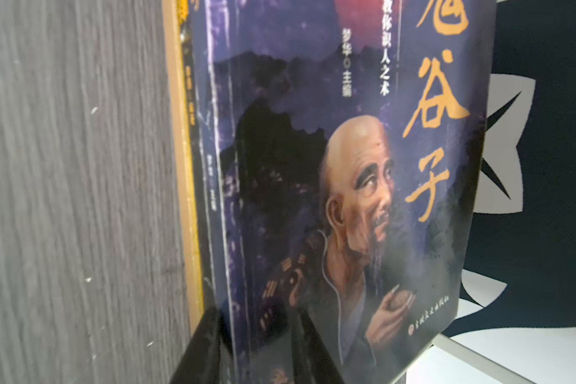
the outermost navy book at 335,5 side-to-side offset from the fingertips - 2.4cm right
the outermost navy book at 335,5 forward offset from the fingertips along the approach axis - 4.2cm
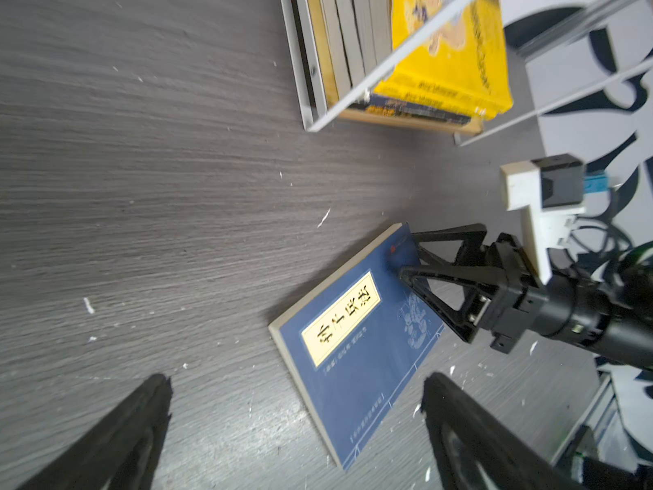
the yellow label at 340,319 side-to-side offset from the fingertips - 4.2cm right
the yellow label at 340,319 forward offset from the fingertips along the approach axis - 12.2cm
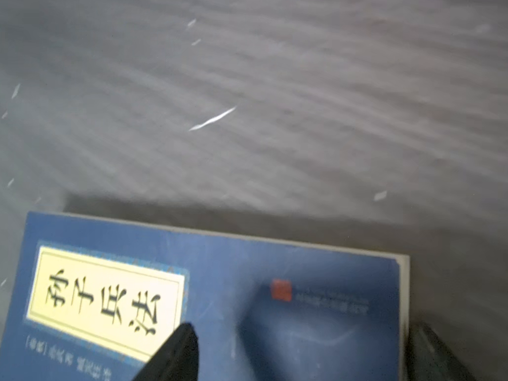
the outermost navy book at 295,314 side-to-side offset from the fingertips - 0.1cm left
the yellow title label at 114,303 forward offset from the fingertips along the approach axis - 3.0cm
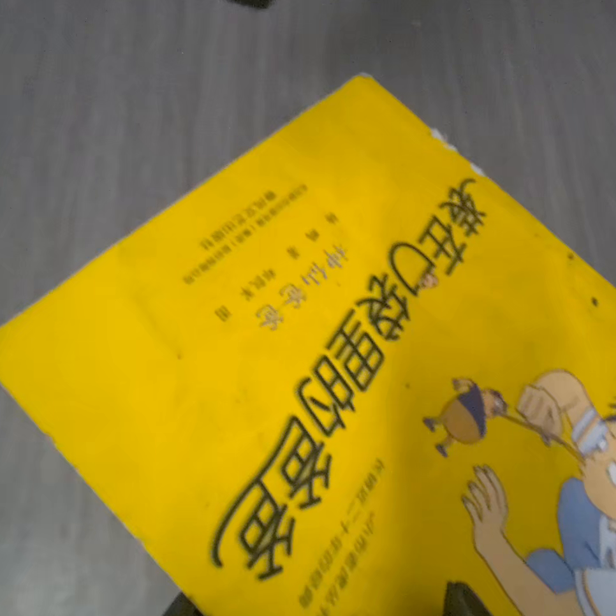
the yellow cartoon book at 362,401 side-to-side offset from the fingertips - 0.9cm right
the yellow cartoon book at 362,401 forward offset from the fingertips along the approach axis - 3.9cm
